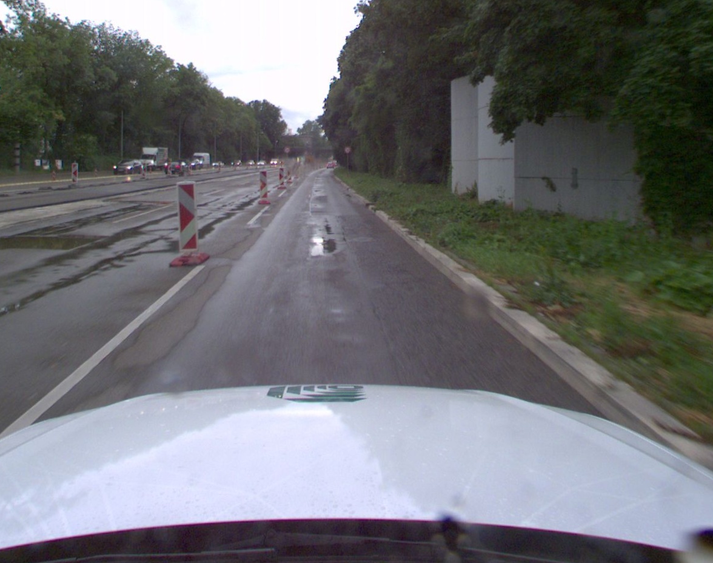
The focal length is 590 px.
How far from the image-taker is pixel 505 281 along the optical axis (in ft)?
23.7

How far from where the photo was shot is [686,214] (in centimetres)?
1052

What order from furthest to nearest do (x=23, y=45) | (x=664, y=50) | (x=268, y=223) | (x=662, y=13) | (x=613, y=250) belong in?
(x=23, y=45)
(x=268, y=223)
(x=662, y=13)
(x=664, y=50)
(x=613, y=250)

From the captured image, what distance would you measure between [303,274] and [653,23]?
7.03 metres

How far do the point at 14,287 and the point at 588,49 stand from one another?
31.6 feet

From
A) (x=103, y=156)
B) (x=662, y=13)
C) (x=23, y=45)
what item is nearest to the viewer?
(x=662, y=13)

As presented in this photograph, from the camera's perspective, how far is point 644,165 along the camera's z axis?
1050 centimetres

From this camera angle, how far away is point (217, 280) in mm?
7857

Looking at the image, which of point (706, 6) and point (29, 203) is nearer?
point (706, 6)

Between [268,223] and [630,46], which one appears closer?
[630,46]

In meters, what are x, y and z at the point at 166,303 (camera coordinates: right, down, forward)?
(-2.13, 0.23, 6.54)

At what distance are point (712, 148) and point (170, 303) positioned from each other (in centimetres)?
917

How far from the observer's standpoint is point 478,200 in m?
18.2

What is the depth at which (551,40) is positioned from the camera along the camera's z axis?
35.4 ft

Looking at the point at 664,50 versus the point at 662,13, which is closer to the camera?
the point at 664,50

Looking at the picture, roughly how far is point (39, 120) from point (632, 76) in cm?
4627

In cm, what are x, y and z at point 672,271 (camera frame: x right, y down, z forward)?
(318, -15, 639)

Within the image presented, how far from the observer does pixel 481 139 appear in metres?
17.5

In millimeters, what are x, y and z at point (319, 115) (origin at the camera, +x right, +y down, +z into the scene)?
(-5154, -21950, 76357)

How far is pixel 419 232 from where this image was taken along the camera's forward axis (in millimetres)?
11652

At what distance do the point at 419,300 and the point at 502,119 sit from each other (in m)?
5.53

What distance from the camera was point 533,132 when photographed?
48.9ft

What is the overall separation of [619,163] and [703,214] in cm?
365
